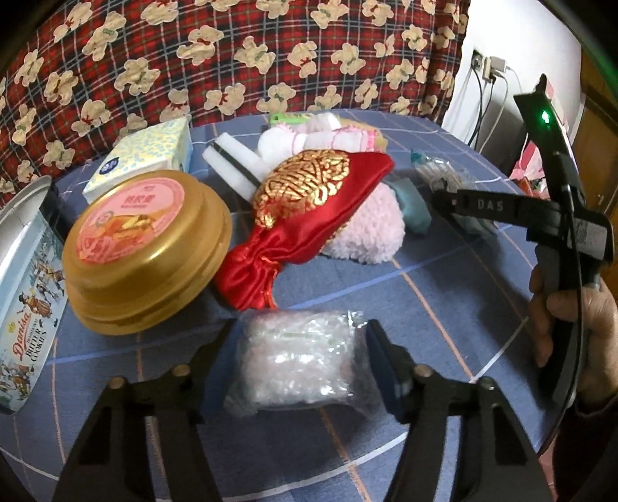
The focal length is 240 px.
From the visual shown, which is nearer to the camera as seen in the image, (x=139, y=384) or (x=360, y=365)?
(x=139, y=384)

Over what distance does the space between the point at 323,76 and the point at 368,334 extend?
0.471 m

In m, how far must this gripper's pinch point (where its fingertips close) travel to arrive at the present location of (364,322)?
0.036

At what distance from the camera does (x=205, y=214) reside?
113 millimetres

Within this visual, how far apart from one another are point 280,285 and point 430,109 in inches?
25.08

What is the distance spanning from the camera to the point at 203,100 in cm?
31.0

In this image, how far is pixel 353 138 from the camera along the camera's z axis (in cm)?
15.9

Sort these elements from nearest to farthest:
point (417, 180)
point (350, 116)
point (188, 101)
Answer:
point (417, 180) → point (188, 101) → point (350, 116)

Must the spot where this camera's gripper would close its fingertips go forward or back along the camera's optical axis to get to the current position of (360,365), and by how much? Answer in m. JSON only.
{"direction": "back", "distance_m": 0.031}

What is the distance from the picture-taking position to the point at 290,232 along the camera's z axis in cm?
11.8

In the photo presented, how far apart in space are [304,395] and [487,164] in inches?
20.71

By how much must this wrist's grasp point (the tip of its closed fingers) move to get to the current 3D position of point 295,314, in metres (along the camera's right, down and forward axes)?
(-0.003, -0.011, -0.017)

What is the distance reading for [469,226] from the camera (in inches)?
7.13

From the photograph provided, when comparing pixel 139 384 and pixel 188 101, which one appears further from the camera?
pixel 188 101

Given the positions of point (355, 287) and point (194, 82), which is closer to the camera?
point (355, 287)

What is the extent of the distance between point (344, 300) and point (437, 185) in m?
0.157

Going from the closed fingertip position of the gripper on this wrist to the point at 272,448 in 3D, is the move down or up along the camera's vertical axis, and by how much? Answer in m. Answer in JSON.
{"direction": "down", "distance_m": 0.051}

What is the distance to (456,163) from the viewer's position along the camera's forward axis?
0.312m

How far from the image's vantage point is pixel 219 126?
32.5 cm

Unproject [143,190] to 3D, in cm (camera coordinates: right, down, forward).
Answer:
(-9.9, -4.6, 11.9)

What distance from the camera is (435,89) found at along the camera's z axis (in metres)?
0.409

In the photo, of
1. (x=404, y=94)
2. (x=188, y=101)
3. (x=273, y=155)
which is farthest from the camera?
(x=404, y=94)

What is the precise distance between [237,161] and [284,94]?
33.3cm

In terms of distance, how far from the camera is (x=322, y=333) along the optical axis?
10.8cm

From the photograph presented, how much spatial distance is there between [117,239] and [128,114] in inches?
13.61

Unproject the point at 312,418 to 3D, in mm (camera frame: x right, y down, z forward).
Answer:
(5, 74, 96)

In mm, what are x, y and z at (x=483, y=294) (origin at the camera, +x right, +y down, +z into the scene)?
(146, 25, 149)
